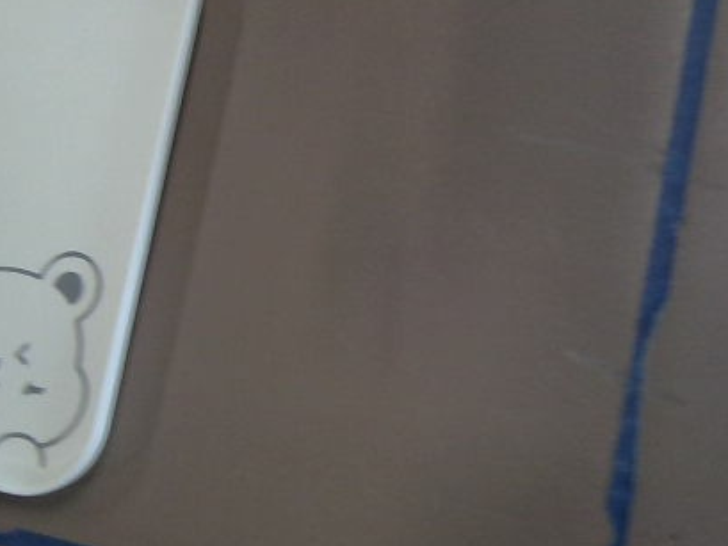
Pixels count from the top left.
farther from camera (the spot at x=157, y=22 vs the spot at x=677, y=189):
The spot at x=157, y=22.
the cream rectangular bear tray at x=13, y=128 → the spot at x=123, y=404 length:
15.6 cm.
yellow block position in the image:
Not in the image.
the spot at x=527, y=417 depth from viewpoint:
31.6 cm.
